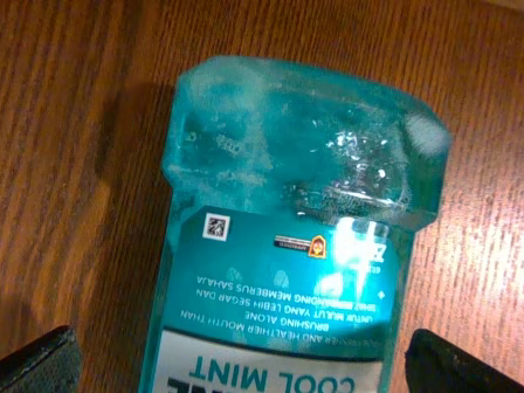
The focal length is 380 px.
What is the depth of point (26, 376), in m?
0.072
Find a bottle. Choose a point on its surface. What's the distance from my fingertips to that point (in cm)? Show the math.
Where the fingertips would meet: at (240, 348), depth ~ 9.5 cm
Bottle: at (305, 152), depth ~ 9.1 cm
Forward = object depth - fingertip depth = 9.1 - 9.5 = -0.4 cm
Right of the fingertips ~ 1.6 cm
Down from the fingertips ~ -4.8 cm
Straight-line distance = sqrt(forward**2 + right**2 + down**2) = sqrt((-0.4)**2 + 1.6**2 + (-4.8)**2) = 5.1 cm
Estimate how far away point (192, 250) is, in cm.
9.6
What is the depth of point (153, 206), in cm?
12.7
